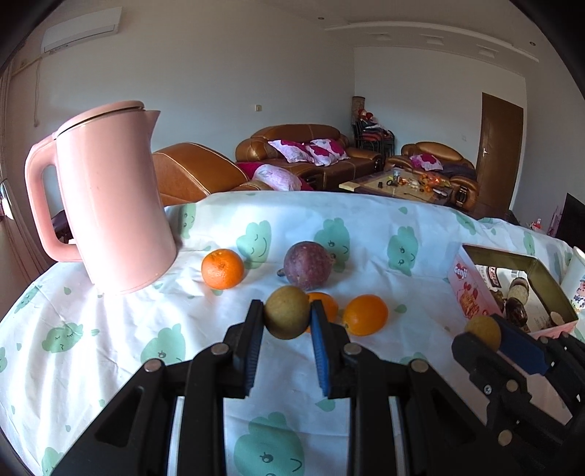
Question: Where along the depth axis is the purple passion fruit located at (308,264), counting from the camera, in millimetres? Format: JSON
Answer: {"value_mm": 205}

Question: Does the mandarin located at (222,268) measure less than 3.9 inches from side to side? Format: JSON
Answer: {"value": true}

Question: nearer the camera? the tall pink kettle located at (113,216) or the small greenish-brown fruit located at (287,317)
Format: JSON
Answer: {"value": "small greenish-brown fruit"}

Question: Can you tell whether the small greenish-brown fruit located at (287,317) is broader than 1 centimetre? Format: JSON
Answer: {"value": true}

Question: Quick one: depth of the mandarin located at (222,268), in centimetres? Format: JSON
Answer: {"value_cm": 21.7}

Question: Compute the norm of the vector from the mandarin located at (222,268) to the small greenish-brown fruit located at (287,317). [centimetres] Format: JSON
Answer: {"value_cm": 13.0}

